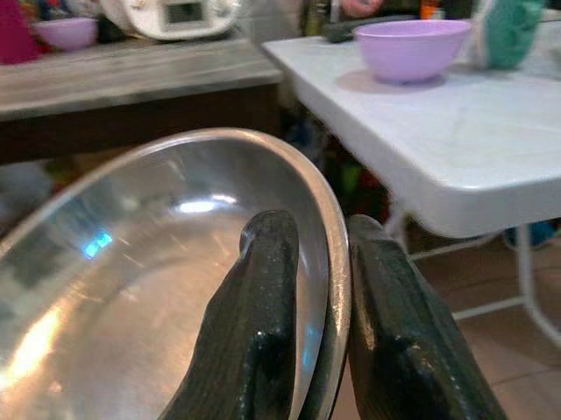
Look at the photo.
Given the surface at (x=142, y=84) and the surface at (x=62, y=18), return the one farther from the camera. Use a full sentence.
Of the surface at (x=142, y=84) and the surface at (x=62, y=18), the one farther from the camera is the surface at (x=62, y=18).
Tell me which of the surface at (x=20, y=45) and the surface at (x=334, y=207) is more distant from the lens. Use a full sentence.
Of the two, the surface at (x=20, y=45) and the surface at (x=334, y=207), the farther is the surface at (x=20, y=45).
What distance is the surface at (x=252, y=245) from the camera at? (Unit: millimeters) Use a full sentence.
Relative to the camera, the surface at (x=252, y=245) sits at a depth of 79 mm.
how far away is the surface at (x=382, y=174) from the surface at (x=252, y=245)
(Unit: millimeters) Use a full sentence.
The distance separating the surface at (x=252, y=245) and the surface at (x=382, y=174) is roughly 249 mm.
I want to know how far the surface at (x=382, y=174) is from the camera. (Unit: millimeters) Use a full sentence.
As far as I can tell, the surface at (x=382, y=174) is 307 mm from the camera.
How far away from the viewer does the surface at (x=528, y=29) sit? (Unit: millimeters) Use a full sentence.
Relative to the camera, the surface at (x=528, y=29) sits at a depth of 401 mm.
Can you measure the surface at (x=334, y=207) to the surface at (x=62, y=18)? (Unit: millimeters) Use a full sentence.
The distance separating the surface at (x=334, y=207) and the surface at (x=62, y=18) is roughly 1183 mm.
